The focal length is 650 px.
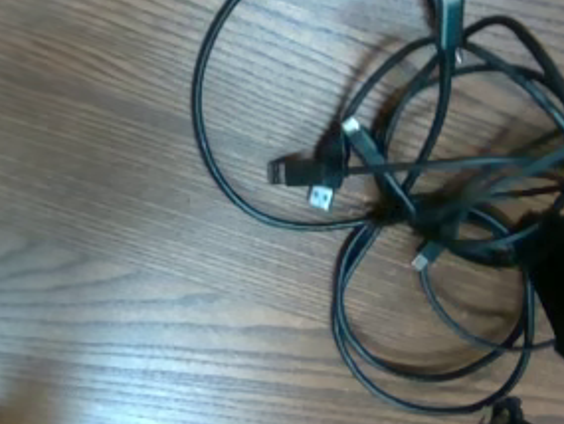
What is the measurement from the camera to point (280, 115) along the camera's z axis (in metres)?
0.357

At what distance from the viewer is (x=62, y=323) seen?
366 millimetres

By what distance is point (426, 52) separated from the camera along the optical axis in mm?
362

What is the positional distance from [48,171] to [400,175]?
0.645ft

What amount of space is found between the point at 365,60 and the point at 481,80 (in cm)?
6.6

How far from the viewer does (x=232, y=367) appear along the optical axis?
392 mm

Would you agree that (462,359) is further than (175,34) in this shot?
Yes

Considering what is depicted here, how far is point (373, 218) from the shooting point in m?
0.380

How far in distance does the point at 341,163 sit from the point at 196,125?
83mm

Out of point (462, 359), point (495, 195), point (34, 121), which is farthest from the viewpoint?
point (462, 359)

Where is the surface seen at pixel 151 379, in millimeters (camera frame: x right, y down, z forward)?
(-80, 102, 385)

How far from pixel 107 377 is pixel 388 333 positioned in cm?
17.3

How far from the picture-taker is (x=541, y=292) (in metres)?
0.313

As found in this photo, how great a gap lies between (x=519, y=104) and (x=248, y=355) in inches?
8.26

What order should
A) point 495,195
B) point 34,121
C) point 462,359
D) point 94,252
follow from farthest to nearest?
point 462,359 > point 495,195 > point 94,252 > point 34,121

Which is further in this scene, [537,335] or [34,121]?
[537,335]

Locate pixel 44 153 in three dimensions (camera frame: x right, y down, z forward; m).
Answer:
(-0.130, -0.032, 0.338)

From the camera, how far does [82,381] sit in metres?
0.378

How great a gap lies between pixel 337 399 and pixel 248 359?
63mm

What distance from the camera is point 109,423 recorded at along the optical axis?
1.274 ft

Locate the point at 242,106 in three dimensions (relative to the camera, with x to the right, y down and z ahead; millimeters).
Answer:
(-23, -57, 351)

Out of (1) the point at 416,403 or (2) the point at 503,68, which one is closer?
(2) the point at 503,68

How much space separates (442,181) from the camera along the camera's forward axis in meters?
0.384
